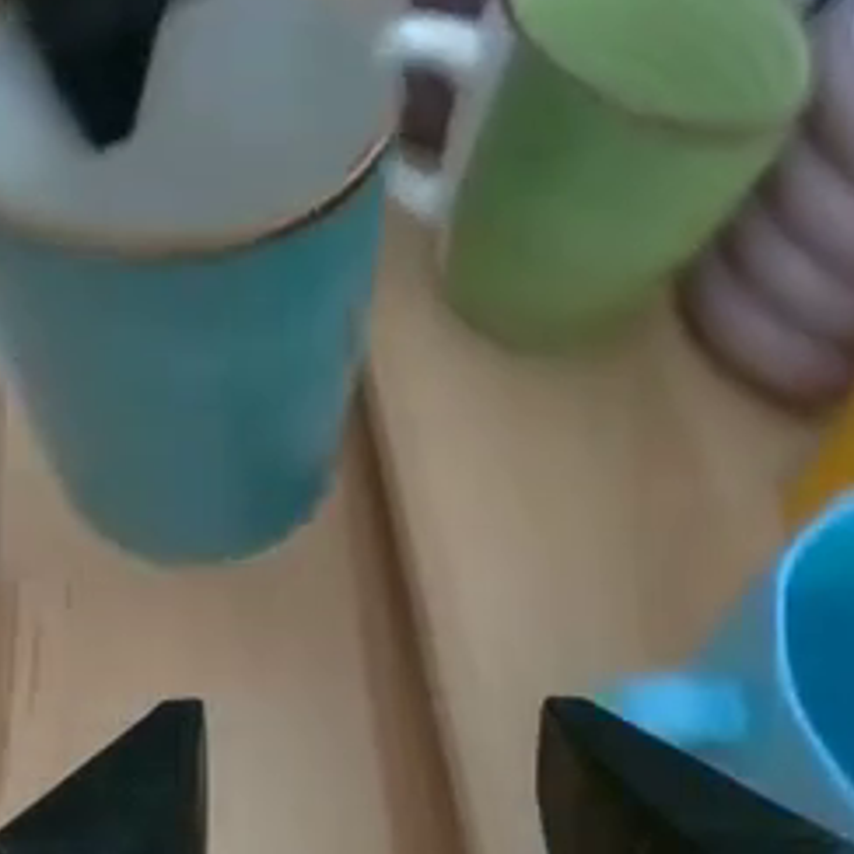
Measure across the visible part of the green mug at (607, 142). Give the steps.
Real size: about 8.6 cm
Opposite edges: (484, 19), (705, 239)
Size in pixels = sqrt((705 - 484)^2 + (239 - 19)^2) = 312 px
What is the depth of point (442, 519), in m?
0.334
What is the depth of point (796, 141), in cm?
32.3
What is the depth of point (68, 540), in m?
0.364
